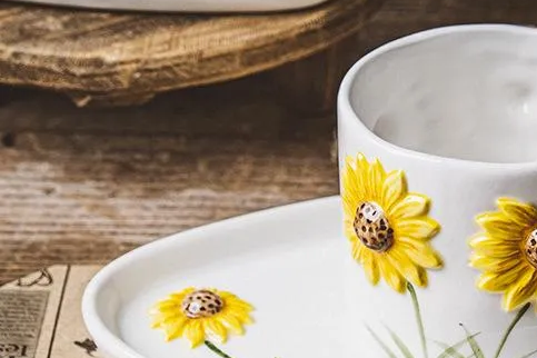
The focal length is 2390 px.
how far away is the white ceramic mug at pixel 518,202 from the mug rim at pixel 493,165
about 1.3 centimeters

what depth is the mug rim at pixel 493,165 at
about 61.3 centimeters

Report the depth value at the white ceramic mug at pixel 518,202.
about 61.8 centimeters

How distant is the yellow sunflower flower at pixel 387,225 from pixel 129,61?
about 14.4 centimeters

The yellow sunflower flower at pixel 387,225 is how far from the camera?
about 62.9 centimeters

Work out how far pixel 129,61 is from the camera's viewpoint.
about 73.9 centimeters

